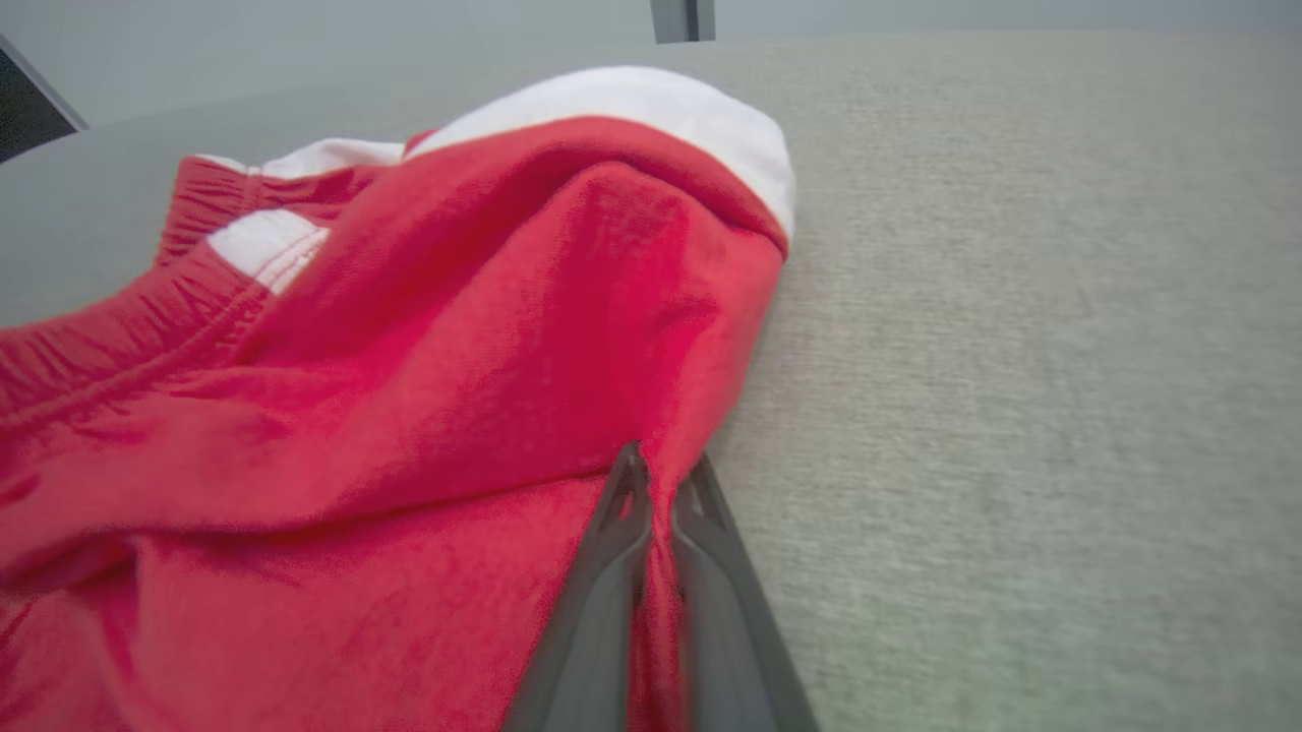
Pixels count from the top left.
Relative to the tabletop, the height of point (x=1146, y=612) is 0.0 cm.
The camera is 9.4 cm above the tabletop.
